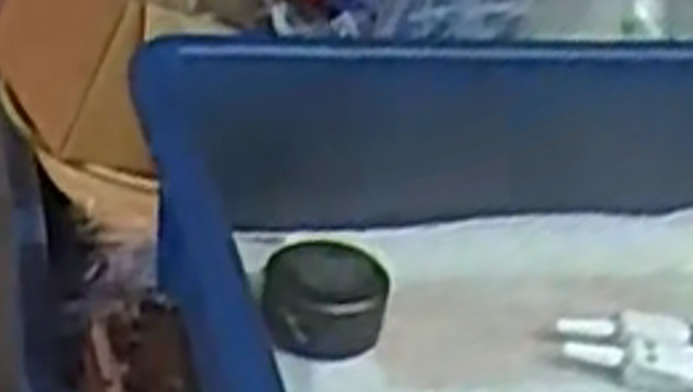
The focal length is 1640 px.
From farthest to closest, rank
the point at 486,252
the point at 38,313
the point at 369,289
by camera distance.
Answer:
the point at 38,313, the point at 486,252, the point at 369,289

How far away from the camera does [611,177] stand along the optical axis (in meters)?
0.564

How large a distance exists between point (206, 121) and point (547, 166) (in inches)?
4.88

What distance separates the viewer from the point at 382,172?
1.779 feet

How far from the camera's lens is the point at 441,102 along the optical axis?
53.2cm

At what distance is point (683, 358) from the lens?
19.70 inches

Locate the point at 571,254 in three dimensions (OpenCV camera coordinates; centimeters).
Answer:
(7.3, 1.9, 54.3)

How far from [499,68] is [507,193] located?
4.9 cm

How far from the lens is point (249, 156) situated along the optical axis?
52.0 cm

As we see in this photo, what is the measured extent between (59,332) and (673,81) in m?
0.257

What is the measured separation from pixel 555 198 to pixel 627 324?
72 millimetres

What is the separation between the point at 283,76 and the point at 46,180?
0.212 m

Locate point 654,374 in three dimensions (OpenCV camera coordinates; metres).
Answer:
(0.091, 0.053, 0.496)

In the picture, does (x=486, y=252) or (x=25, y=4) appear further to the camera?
(x=25, y=4)

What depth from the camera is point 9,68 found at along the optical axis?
0.786m

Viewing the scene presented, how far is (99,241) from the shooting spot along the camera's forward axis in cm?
65.5

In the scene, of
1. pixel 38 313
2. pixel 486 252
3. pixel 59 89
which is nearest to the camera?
pixel 486 252

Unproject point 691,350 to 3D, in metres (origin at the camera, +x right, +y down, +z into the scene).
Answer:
(0.103, 0.047, 0.504)

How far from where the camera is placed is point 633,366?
495mm

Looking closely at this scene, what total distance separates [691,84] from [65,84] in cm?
35.6

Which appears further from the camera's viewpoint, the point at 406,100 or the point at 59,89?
the point at 59,89

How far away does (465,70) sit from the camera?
1.735ft

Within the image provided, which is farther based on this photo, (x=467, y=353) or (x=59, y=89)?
(x=59, y=89)
